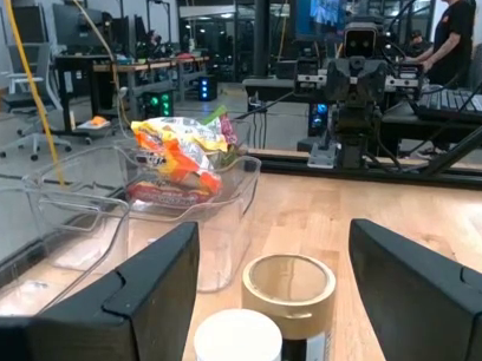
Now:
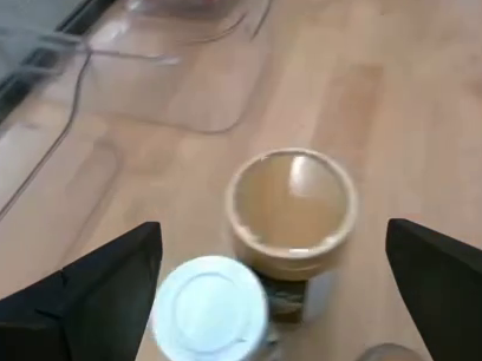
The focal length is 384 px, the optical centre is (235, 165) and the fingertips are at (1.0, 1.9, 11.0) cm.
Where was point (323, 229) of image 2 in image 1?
[313, 294]
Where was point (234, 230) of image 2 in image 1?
[251, 293]
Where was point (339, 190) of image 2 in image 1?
[322, 271]
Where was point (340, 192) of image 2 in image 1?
[323, 272]
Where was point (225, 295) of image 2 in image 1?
[249, 328]
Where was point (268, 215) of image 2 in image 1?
[274, 286]
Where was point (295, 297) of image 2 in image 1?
out of view
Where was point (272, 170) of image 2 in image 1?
[275, 263]
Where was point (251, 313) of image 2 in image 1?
[270, 342]
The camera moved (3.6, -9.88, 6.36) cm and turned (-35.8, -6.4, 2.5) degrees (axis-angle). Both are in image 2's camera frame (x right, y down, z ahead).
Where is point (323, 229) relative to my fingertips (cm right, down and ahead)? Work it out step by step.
Match in image 1: (313, 294)
Lens distortion: small
Corrected for the turn = (313, 294) rotated by (35.8, 6.4, -2.5) degrees = (360, 41)
Parallax in y = 41 − 229 = -188 px
Pixels from centre = 41 − 165 = -124 px
Depth = (focal length × move down − pixels from centre × move ahead) ÷ parallax = (384 × (-9.88) − (-124) × 6.36) ÷ (-188) = (-3793.92 − (-788.64)) ÷ (-188) = -3005.28 ÷ (-188) = 16.0 cm
Right of the camera = (x − centre x) × depth ÷ focal length = (323 − 235) × 16.0 ÷ 384 = 3.7 cm
Down from the camera = (y − centre y) × depth ÷ focal length = (229 − 165) × 16.0 ÷ 384 = 2.7 cm
Offset = (right, down, depth) − fingertips = (3.7, 2.7, 16.0) − (1.0, 1.9, 11.0) = (2.7, 0.8, 5.0) cm
Is that point where the fingertips would close? no
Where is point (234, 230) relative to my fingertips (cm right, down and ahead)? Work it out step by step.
Match in image 1: (251, 293)
Lens distortion: small
Corrected for the turn = (251, 293) rotated by (35.8, 6.4, -2.5) degrees = (296, 43)
Parallax in y = 43 − 230 = -187 px
Pixels from centre = 43 − 165 = -122 px
Depth = (focal length × move down − pixels from centre × move ahead) ÷ parallax = (384 × (-9.88) − (-122) × 6.36) ÷ (-187) = (-3793.92 − (-775.92)) ÷ (-187) = -3018 ÷ (-187) = 16.1 cm
Right of the camera = (x − centre x) × depth ÷ focal length = (234 − 235) × 16.1 ÷ 384 = 0.0 cm
Down from the camera = (y − centre y) × depth ÷ focal length = (230 − 165) × 16.1 ÷ 384 = 2.7 cm
Offset = (right, down, depth) − fingertips = (0.0, 2.7, 16.1) − (1.0, 1.9, 11.0) = (-1.0, 0.8, 5.1) cm
Is that point where the fingertips would close? no
